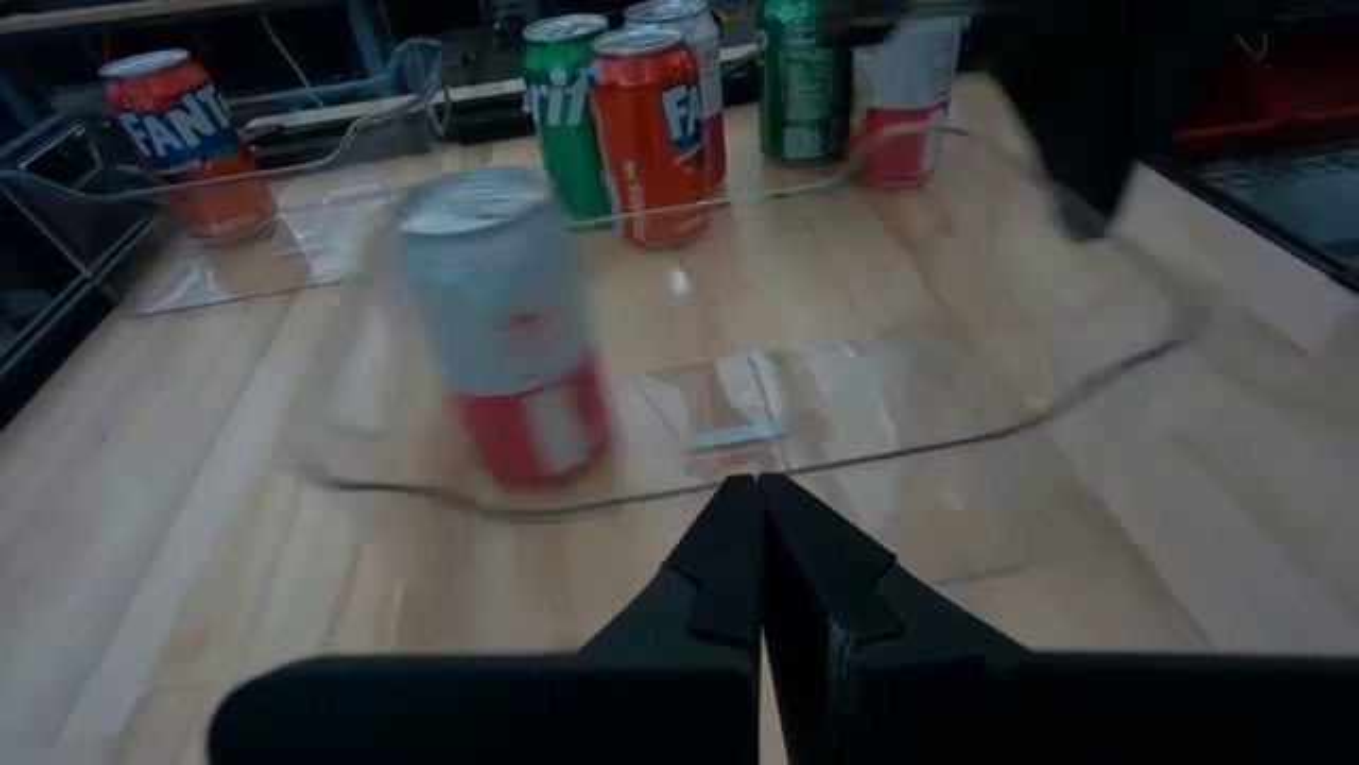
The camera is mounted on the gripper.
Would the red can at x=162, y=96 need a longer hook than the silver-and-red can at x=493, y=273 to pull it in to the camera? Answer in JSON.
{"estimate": "yes"}
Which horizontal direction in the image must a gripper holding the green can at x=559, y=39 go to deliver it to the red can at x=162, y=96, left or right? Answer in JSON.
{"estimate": "left"}
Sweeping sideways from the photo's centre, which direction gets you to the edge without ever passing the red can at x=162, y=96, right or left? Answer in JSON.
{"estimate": "right"}
